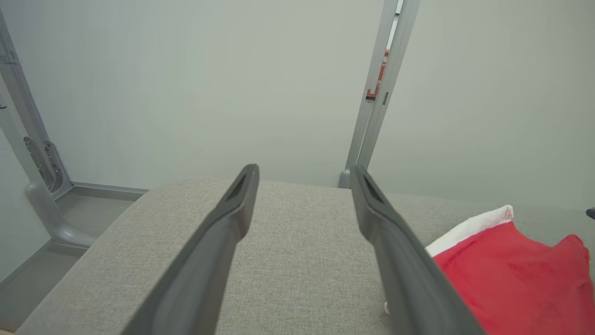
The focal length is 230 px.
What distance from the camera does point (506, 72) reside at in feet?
1.895

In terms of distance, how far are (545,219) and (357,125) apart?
0.456 meters

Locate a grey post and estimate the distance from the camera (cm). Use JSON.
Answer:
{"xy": [372, 130], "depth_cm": 67.5}

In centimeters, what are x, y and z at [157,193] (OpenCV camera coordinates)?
(-24.7, 6.0, 39.7)

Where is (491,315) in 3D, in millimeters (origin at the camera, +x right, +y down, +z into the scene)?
(204, 164, 225)

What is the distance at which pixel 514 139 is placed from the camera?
66.7cm

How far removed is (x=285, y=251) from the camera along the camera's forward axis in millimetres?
295

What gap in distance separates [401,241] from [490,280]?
0.997 feet

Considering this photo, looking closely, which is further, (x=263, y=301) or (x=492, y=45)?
(x=492, y=45)

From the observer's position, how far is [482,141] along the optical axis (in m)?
0.674

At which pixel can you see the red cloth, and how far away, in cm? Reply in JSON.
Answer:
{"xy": [511, 279], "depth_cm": 26.1}

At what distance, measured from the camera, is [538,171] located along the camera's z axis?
2.346 ft

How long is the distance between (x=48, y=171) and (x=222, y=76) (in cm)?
70.5

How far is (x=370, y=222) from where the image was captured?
8.1cm

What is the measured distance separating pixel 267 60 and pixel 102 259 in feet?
1.727

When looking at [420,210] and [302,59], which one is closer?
[420,210]

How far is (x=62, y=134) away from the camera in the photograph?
2.312 ft

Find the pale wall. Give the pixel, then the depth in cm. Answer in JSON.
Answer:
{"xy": [186, 83], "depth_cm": 62.4}

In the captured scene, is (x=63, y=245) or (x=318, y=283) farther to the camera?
(x=63, y=245)

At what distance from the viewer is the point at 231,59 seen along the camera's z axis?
23.27 inches
